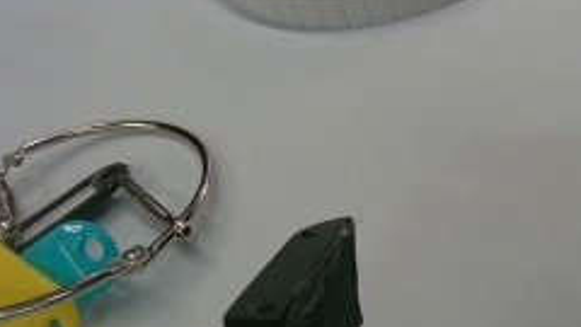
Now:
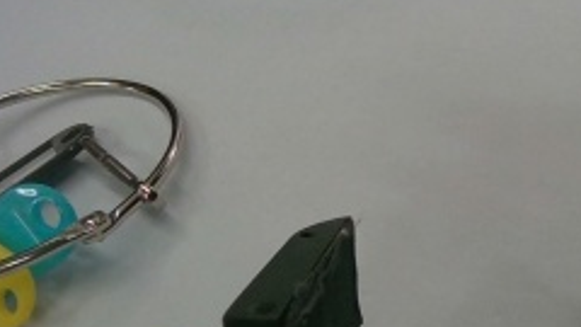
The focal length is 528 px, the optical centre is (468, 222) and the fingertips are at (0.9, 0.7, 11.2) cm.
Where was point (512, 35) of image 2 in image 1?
[520, 72]
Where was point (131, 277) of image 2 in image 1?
[166, 307]
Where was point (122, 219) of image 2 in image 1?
[159, 253]
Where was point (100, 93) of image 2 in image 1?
[135, 133]
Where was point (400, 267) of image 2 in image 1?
[410, 288]
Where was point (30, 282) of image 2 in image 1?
[74, 312]
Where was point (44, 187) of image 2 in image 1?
[89, 224]
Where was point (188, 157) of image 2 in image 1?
[218, 194]
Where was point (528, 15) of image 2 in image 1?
[536, 54]
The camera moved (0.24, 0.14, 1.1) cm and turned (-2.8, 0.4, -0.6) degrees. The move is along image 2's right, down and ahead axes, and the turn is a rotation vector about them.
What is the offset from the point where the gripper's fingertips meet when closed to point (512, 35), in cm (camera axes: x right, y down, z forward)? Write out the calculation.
In image 1: (520, 72)
Lens distortion: small, but the shift is too small to rely on once the turn is undone
Depth by eye ≈ 17.6 cm
Right of the camera = (x - centre x) * depth / focal length = (512 - 468) * 17.6 / 528 = 1.5 cm
Down from the camera = (y - centre y) * depth / focal length = (35 - 222) * 17.6 / 528 = -6.2 cm
From the fingertips = (right, down, depth) - fingertips = (1.5, -6.2, 17.6) - (0.9, 0.7, 11.2) = (0.6, -6.9, 6.4) cm
If I closed now, would that point be between the fingertips? no
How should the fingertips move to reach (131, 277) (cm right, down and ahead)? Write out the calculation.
In image 1: (166, 307)
Lens distortion: small
Corrected for the turn = (166, 307) rotated by (2.8, -0.4, 0.6) degrees = (162, 278)
Parallax in x = 162 - 131 = 31 px
Pixels from centre = 162 - 468 = -306 px
Depth = (focal length * move right - pixels from centre * move ahead) / parallax = (528 * 0.24 - (-306) * 1.1) / 31 = (126.72 - (-336.6)) / 31 = 463.32 / 31 = 14.9 cm
Right of the camera = (x - centre x) * depth / focal length = (131 - 468) * 14.9 / 528 = -9.5 cm
Down from the camera = (y - centre y) * depth / focal length = (277 - 222) * 14.9 / 528 = 1.6 cm
From the fingertips = (right, down, depth) - fingertips = (-9.5, 1.6, 14.9) - (0.9, 0.7, 11.2) = (-10.4, 0.9, 3.7) cm
If I closed now, would that point be between the fingertips? no
